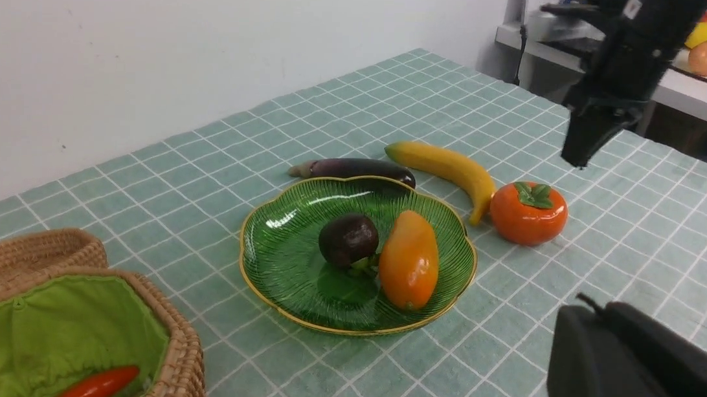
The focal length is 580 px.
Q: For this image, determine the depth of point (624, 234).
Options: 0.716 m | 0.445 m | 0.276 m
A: 0.716 m
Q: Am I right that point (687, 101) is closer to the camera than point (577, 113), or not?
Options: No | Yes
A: No
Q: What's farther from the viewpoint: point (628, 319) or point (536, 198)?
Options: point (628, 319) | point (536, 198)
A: point (536, 198)
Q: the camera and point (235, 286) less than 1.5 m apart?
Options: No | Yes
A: Yes
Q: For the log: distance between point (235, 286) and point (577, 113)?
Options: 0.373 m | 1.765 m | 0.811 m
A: 0.373 m
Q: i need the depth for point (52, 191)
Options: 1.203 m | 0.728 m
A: 0.728 m
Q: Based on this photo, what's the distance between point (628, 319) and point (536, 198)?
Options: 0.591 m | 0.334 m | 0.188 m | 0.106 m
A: 0.591 m
